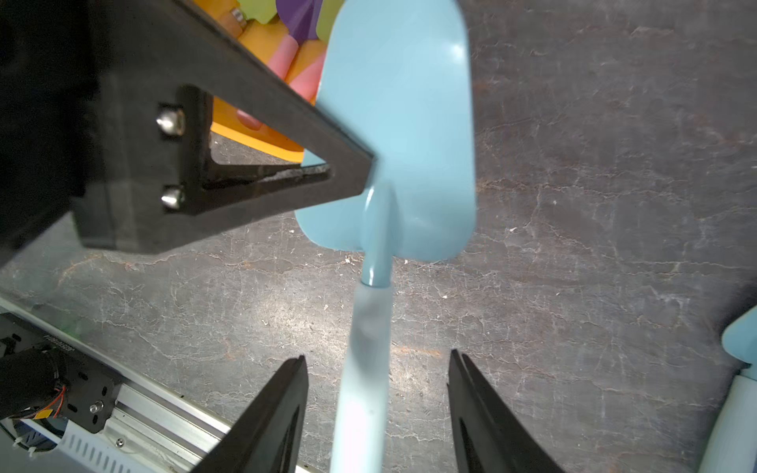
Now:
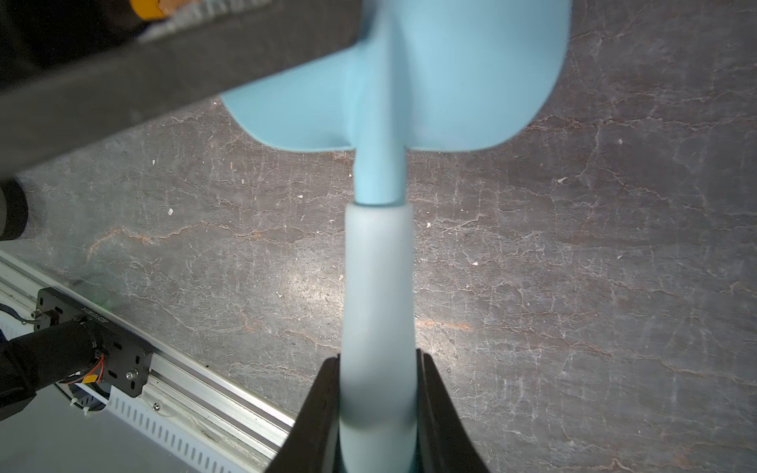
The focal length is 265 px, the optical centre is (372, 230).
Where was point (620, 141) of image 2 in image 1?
[554, 202]
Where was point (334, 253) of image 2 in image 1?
[320, 284]
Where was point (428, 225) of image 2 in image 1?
[406, 262]
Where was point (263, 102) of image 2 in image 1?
moved
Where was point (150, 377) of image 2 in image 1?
[116, 410]
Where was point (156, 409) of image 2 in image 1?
[119, 446]
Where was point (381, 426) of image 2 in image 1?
moved
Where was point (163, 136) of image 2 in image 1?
hidden
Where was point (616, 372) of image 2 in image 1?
[558, 392]
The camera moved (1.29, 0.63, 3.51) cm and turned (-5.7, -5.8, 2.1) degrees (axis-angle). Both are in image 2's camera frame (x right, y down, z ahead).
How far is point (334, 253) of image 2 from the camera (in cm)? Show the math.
Match in image 1: (320, 284)
Lens distortion: small
Corrected for the turn = (320, 284) rotated by (5.7, 5.8, -2.1) degrees = (349, 258)
Shift in x = 349 - 334 = 15 px
Pixels from centre = 349 - 372 = -23 px
Depth = (focal length * move right - pixels from centre * move ahead) / shift = (265 * 1.29 - (-23) * 3.51) / 15 = (341.85 - (-80.73)) / 15 = 422.58 / 15 = 28.2 cm
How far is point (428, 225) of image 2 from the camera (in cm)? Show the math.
Match in image 1: (406, 262)
Lens distortion: small
Corrected for the turn = (406, 262) rotated by (5.7, 5.8, -2.1) degrees = (434, 234)
Shift in y = 234 - 225 = 9 px, too small to triangulate
Estimated depth ~ 24.9 cm
